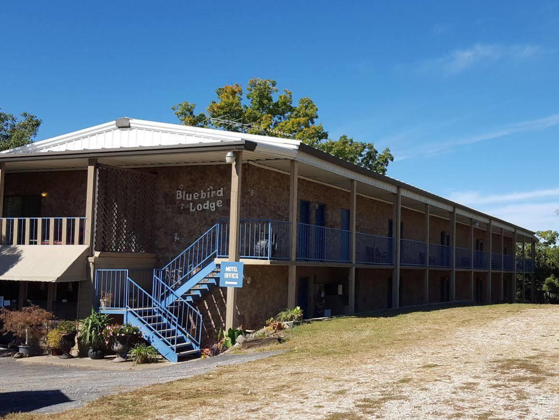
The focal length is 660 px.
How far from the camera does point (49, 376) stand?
13838 millimetres

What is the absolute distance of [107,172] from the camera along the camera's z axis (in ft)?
63.3

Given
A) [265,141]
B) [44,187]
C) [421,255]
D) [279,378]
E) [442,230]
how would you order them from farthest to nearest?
[442,230] > [421,255] > [44,187] > [265,141] > [279,378]

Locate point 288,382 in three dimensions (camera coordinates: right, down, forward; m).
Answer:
(0.16, 2.89, 11.22)

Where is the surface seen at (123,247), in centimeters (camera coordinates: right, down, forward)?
(-444, 109, 1963)

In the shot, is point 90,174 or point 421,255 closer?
point 90,174

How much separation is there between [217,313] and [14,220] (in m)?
7.13

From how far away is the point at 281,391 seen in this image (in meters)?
10.5

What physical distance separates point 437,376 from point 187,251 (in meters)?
9.99

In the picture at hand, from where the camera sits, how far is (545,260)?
51520 mm

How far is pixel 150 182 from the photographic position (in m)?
20.4

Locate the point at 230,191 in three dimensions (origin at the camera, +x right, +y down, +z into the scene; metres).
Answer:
(-1.34, -0.51, 18.75)

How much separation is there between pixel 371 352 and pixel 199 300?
643 centimetres

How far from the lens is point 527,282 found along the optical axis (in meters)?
51.0

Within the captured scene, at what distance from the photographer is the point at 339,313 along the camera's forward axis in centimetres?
2377

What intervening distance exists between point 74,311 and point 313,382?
10.6 metres

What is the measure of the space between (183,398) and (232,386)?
1.03 m

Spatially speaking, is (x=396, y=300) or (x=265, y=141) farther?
(x=396, y=300)

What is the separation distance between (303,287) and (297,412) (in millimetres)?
13447

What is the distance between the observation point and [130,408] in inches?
388

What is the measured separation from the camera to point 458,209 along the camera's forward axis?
31463 mm

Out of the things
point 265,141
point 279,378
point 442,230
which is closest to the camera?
point 279,378

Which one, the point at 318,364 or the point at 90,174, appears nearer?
the point at 318,364
